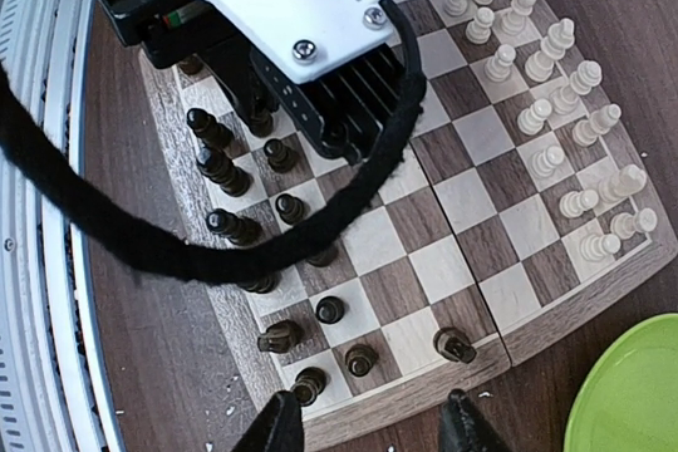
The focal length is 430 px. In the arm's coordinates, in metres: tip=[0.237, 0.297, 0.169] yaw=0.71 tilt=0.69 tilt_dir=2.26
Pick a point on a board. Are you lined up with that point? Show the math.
Board: pixel (463, 244)
Going straight down, the gripper lands at: (365, 351)
Gap right in the picture ~ 0.056 m
Gap up in the picture ~ 0.057 m
Picture right, in the arm's axes = (cos(yaw), sin(yaw)) = (cos(0.71), sin(0.71)) = (0.758, 0.652)
Picture up, in the arm's axes = (-sin(yaw), cos(yaw)) = (-0.652, 0.758)
Move = gap right * picture right + gap up * picture up = 0.056 * (0.758, 0.652) + 0.057 * (-0.652, 0.758) = (0.005, 0.080) m
Goal = tip + move = (0.237, 0.297) + (0.005, 0.080) = (0.242, 0.377) m
Distance to move = sqrt(0.005**2 + 0.080**2) = 0.080 m
Lined up (within 0.02 m)? 0.080 >= 0.02, so no
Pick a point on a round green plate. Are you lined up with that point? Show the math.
Round green plate: pixel (648, 417)
Going straight down, the gripper lands at: (365, 351)
Gap right in the picture ~ 0.198 m
Gap up in the picture ~ -0.073 m
Picture right, in the arm's axes = (cos(yaw), sin(yaw)) = (cos(0.71), sin(0.71)) = (0.758, 0.652)
Picture up, in the arm's axes = (-sin(yaw), cos(yaw)) = (-0.652, 0.758)
Move = gap right * picture right + gap up * picture up = 0.198 * (0.758, 0.652) + (-0.073) * (-0.652, 0.758) = (0.198, 0.074) m
Goal = tip + move = (0.237, 0.297) + (0.198, 0.074) = (0.435, 0.371) m
Distance to move = sqrt(0.198**2 + 0.074**2) = 0.211 m
Lined up (within 0.02 m)? 0.211 >= 0.02, so no
